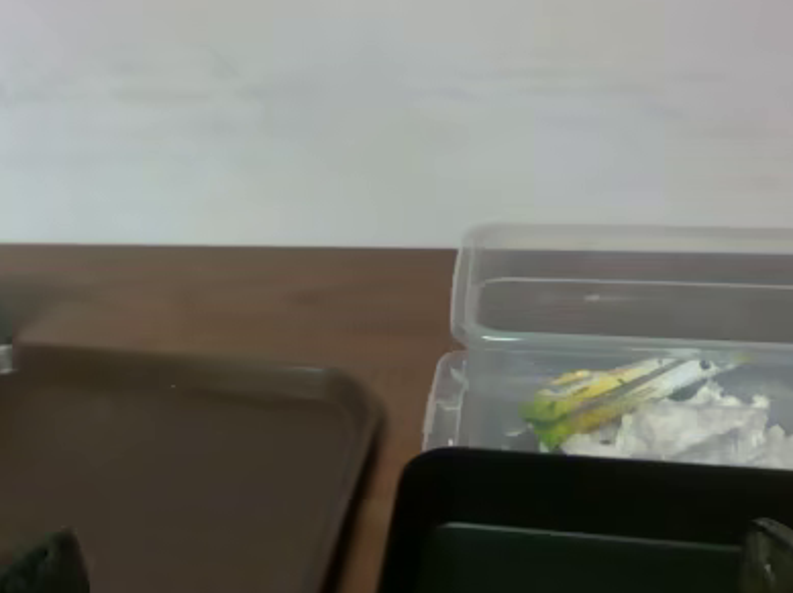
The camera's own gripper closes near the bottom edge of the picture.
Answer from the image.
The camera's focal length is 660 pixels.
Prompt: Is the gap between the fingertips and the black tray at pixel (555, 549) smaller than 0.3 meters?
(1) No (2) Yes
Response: (2)

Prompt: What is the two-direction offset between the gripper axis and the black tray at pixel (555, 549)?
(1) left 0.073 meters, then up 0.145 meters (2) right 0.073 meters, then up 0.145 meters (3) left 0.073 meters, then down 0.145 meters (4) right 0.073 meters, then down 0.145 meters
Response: (4)

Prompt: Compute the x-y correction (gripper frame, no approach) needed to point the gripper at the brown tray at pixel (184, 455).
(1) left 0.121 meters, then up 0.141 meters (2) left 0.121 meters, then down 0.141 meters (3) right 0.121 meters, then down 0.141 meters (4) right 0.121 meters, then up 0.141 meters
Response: (2)

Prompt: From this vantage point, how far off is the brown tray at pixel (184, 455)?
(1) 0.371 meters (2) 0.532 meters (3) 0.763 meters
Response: (1)

